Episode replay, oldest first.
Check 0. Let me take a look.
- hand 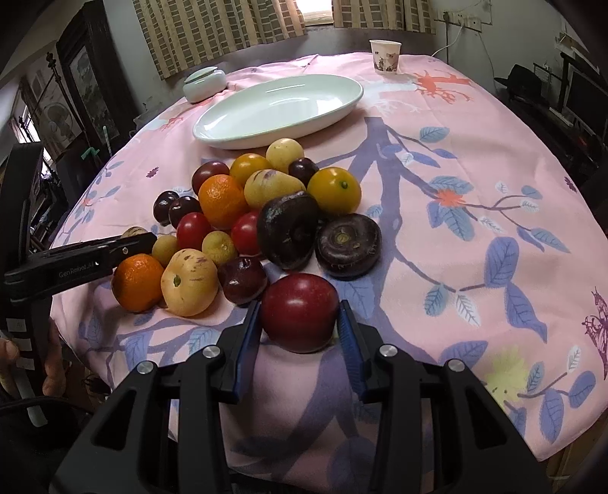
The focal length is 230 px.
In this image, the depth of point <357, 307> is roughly 0.130 m.
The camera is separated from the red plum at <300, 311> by 0.100 m.
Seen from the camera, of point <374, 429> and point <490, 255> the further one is point <490, 255>.
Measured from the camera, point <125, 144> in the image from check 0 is 1.222 m away.
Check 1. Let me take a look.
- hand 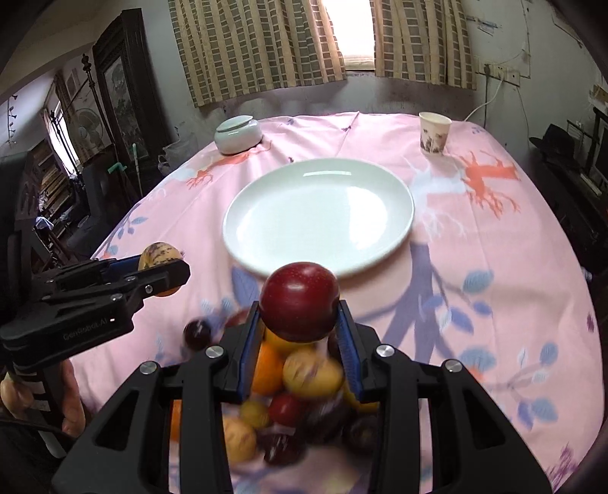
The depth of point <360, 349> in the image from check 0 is 0.075 m.
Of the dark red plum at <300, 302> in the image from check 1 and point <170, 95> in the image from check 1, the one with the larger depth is point <170, 95> in the image from check 1.
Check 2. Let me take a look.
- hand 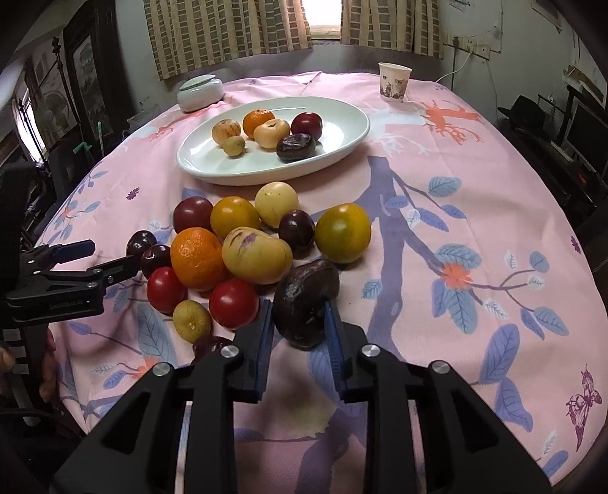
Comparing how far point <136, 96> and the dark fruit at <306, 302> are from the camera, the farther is point <136, 96>.
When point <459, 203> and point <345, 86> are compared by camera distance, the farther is point <345, 86>.
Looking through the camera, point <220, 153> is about 0.291 m away.
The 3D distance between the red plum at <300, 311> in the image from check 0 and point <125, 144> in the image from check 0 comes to 1.877 m.
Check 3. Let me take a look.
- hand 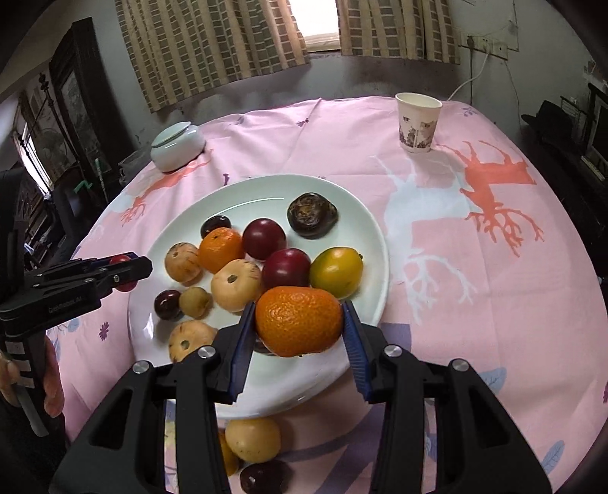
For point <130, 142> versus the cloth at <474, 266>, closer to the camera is the cloth at <474, 266>.
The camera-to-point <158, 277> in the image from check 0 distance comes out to 0.145 m.
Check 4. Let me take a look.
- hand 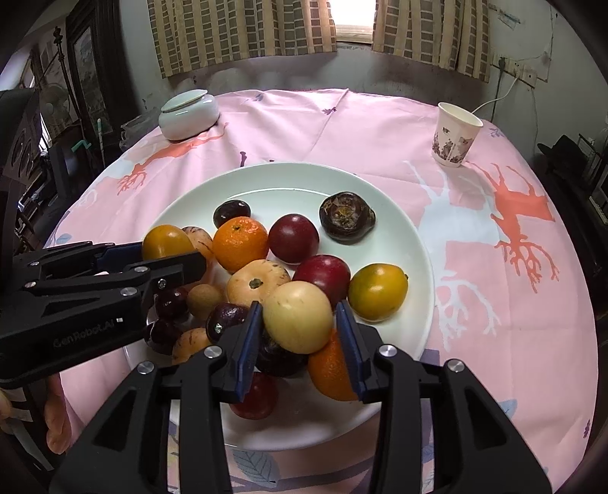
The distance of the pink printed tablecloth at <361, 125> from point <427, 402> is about 0.403 m.
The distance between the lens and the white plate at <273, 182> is 0.240 m.
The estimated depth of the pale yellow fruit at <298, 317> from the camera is 0.097 m.
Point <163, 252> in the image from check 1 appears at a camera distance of 0.148 m.
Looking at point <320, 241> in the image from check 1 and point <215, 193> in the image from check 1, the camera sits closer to point <320, 241> in the image from check 1.
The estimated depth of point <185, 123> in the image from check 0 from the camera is 0.420 m.
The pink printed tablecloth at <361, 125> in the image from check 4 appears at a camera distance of 0.360 m.
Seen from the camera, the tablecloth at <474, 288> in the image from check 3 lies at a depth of 0.157 m.
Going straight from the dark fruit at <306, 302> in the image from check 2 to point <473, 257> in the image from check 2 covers 0.144 m.
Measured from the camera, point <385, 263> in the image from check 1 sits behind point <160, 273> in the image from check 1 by 0.118 m.
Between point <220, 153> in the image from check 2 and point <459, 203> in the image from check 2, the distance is 0.300 m.
